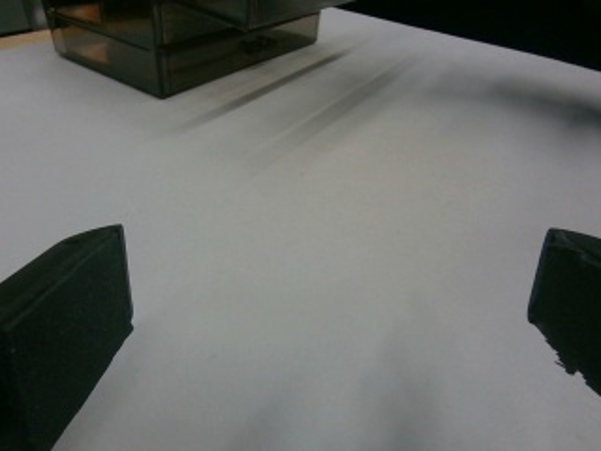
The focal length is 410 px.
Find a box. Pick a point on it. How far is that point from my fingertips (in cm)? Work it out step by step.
Where the fingertips would meet: pixel (326, 252), depth ~ 11.4 cm
Box: pixel (175, 44), depth ~ 29.7 cm
Forward = object depth - fingertip depth = 29.7 - 11.4 = 18.3 cm
Right of the fingertips ~ -9.4 cm
Down from the fingertips ~ -14.0 cm
Straight-line distance = sqrt(forward**2 + right**2 + down**2) = sqrt(18.3**2 + (-9.4)**2 + (-14.0)**2) = 24.9 cm
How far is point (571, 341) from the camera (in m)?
0.07
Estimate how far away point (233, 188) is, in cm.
23.2
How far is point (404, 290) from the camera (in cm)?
18.4
